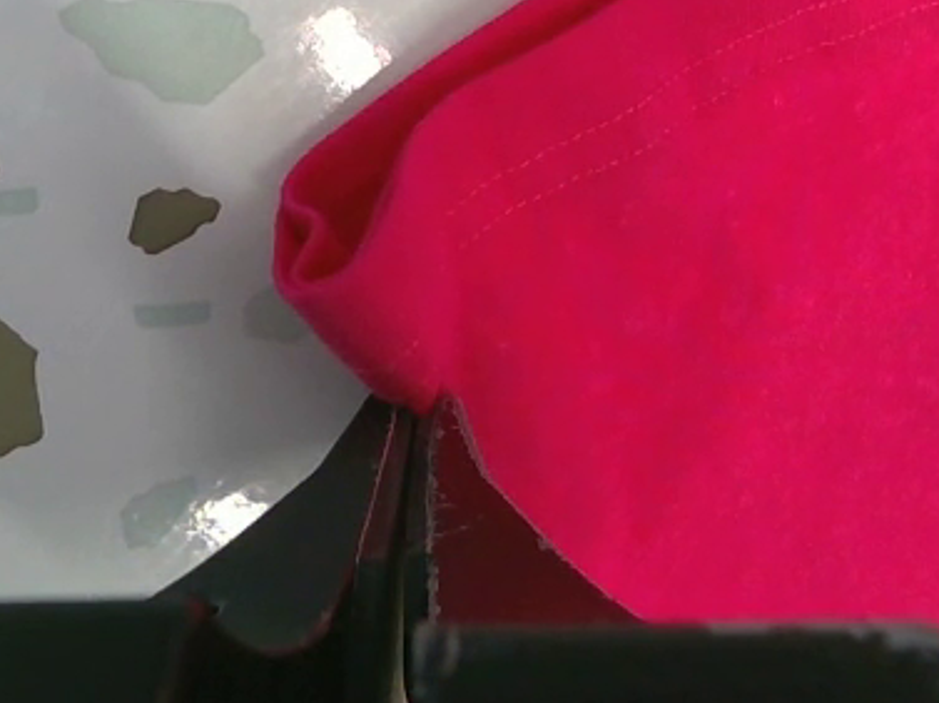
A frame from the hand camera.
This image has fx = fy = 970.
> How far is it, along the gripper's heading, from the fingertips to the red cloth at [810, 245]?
Something like 28 mm.
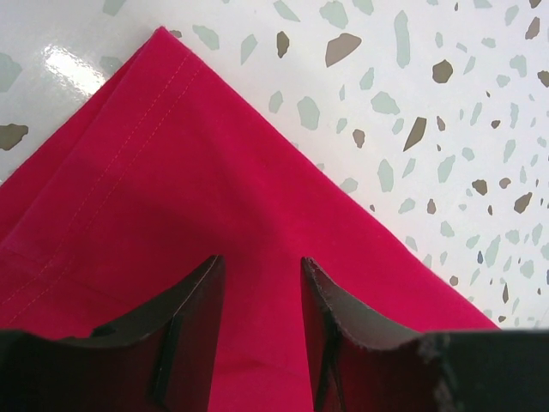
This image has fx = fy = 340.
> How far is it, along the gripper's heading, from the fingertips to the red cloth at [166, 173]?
Something like 30 mm.
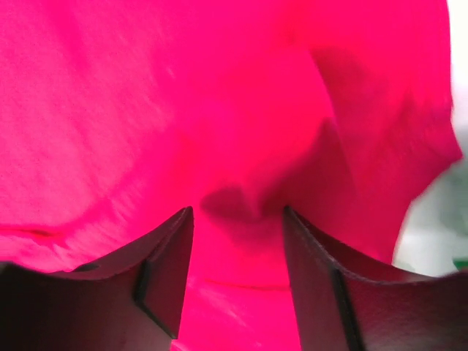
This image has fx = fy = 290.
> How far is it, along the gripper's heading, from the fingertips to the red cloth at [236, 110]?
Something like 30 mm.
